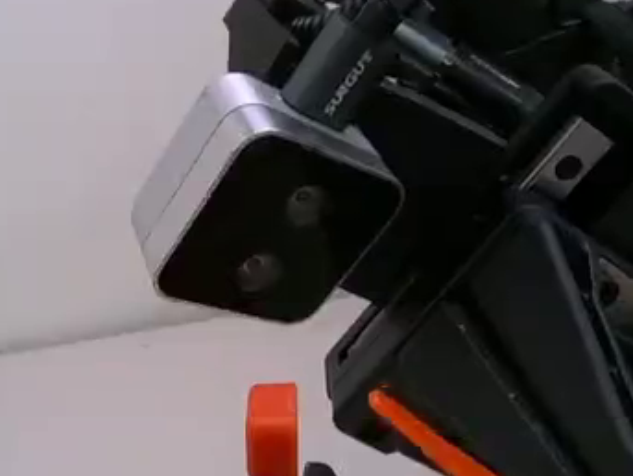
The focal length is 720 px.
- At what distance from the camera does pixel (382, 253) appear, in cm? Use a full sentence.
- From the lens, pixel (382, 253) is about 17 centimeters away.
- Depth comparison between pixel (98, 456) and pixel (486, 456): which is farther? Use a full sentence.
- Of pixel (98, 456) and pixel (486, 456), the one with the larger depth is pixel (98, 456).
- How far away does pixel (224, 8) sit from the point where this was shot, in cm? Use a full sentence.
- The depth of pixel (224, 8) is 82 centimeters.
